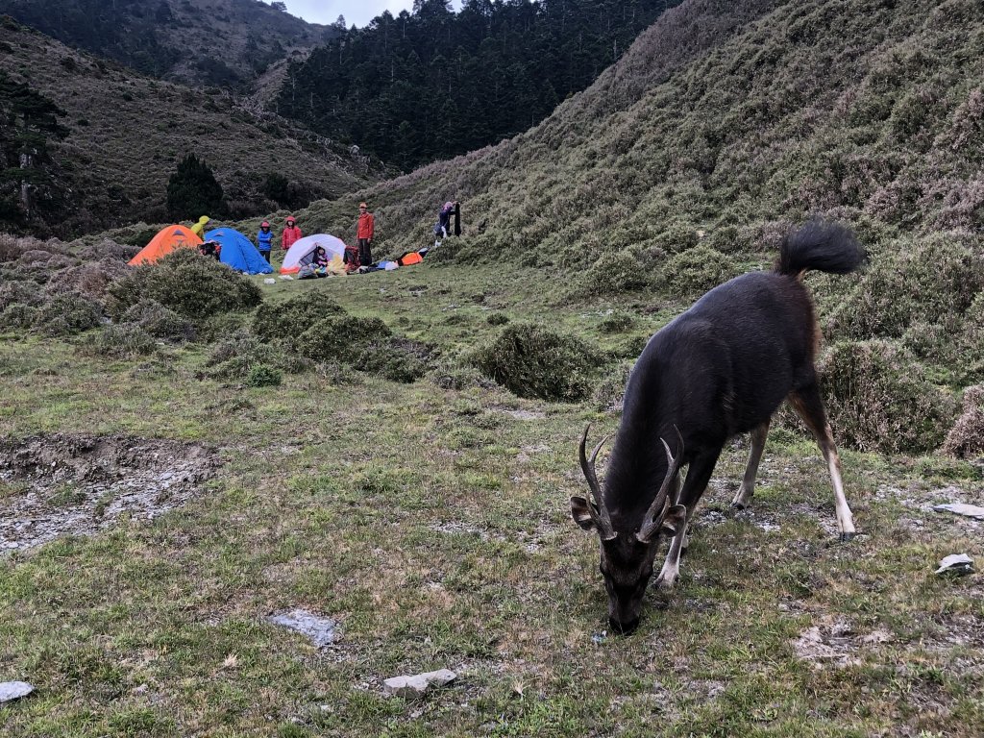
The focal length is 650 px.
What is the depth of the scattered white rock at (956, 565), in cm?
446.5
